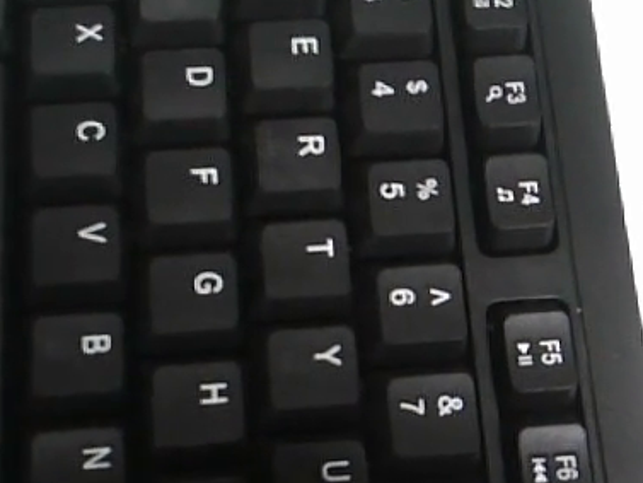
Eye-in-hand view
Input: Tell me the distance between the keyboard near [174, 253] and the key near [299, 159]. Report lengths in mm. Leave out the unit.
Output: 27
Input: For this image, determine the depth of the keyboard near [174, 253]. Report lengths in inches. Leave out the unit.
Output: 5.7
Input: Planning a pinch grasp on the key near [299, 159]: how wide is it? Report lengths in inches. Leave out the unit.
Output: 0.6
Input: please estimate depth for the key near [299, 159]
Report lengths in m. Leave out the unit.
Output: 0.147
